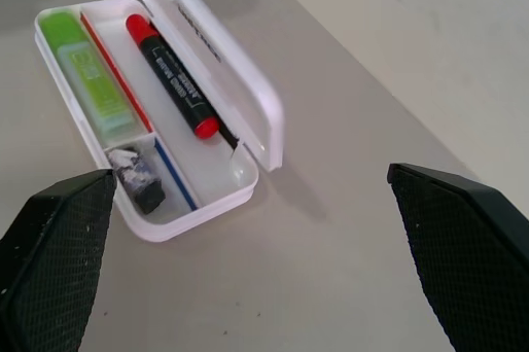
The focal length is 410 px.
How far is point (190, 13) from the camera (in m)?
0.242
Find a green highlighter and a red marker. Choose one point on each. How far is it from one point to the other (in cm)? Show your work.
Green highlighter: at (107, 109), depth ~ 24.7 cm
Red marker: at (197, 109), depth ~ 25.6 cm
Gap in the image plane ~ 5.4 cm
Depth gap = 25.6 - 24.7 = 0.9 cm
Total distance = sqrt(gap in the image plane**2 + depth gap**2) = sqrt(5.4**2 + 0.9**2) = 5.5 cm
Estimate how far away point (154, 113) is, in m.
0.269
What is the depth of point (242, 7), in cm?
35.4
